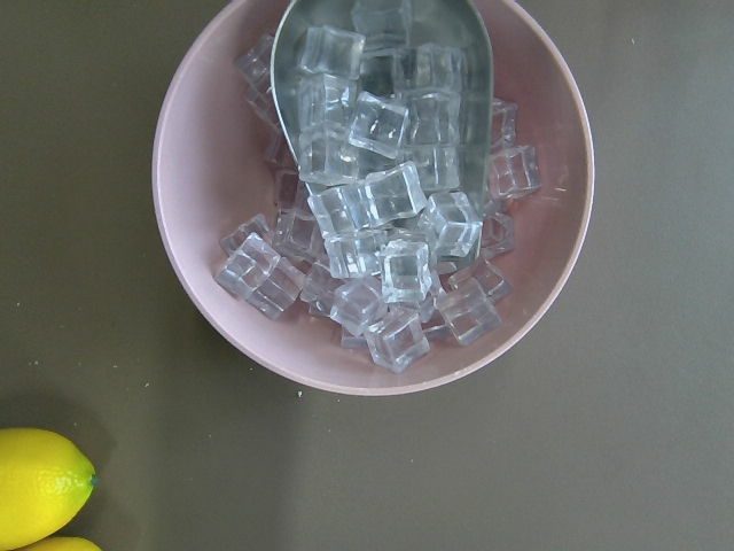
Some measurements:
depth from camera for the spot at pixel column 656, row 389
Close to 34.1 cm.

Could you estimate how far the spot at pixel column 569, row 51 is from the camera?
About 33.1 cm.

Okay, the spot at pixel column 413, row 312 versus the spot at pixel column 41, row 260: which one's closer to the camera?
I'd say the spot at pixel column 413, row 312.

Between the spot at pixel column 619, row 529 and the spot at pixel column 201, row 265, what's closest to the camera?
The spot at pixel column 201, row 265 is the nearer one.

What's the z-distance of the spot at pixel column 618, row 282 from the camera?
The spot at pixel column 618, row 282 sits about 33.8 cm away.

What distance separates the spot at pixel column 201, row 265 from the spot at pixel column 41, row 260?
I get 15.1 cm.

